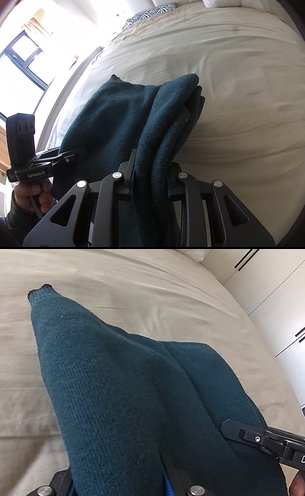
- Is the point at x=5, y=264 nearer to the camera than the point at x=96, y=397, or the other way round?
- The point at x=96, y=397.
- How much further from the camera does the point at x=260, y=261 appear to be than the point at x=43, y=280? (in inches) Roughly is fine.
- 52 inches.
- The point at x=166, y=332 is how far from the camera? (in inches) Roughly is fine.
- 16 inches.
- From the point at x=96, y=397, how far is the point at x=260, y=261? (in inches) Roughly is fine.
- 89 inches.
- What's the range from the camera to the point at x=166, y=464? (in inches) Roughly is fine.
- 4 inches.
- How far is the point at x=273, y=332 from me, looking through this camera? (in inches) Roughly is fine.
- 63 inches.
